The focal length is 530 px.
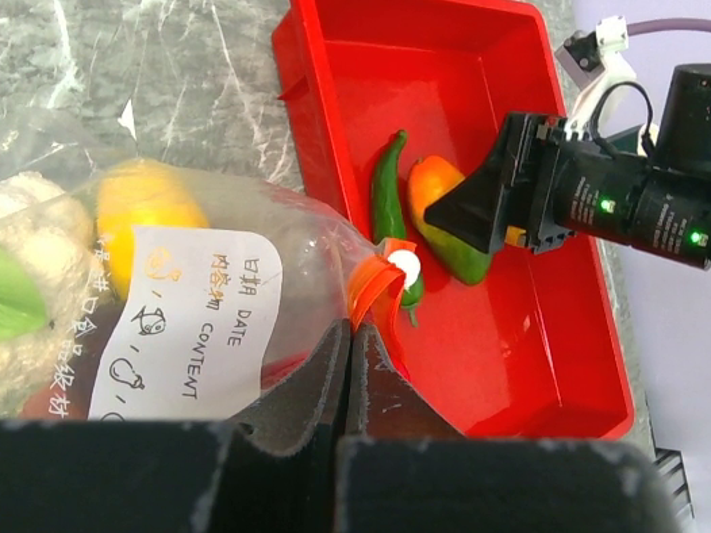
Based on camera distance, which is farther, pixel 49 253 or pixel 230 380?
pixel 49 253

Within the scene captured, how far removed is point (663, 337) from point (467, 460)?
0.80 meters

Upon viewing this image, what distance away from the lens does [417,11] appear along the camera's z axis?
449 mm

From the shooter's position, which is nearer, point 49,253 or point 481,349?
point 49,253

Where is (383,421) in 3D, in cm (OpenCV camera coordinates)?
(0.4, 2.4, 8.0)

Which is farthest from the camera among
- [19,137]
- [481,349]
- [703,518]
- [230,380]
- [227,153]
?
[703,518]

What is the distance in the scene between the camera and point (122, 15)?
1.207 ft

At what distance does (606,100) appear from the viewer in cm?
36.2

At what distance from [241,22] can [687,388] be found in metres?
0.70

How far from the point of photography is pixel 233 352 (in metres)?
0.17

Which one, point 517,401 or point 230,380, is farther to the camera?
point 517,401

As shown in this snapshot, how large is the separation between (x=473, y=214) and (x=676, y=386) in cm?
50.7

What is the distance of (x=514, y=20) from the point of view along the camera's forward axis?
512mm

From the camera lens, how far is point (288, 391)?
94mm

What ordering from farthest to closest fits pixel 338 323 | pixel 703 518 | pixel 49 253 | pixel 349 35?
pixel 703 518, pixel 349 35, pixel 49 253, pixel 338 323

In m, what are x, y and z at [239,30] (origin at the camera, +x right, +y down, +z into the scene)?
(-0.090, -0.185, 0.418)

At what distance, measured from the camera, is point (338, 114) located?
362 mm

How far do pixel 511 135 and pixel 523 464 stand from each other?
0.35 m

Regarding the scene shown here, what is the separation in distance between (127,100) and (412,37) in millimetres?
267

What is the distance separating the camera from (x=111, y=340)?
6.79 inches

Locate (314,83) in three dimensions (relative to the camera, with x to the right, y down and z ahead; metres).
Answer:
(-0.028, -0.124, 0.360)

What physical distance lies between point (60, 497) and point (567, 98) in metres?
0.74

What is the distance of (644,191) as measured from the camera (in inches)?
12.70
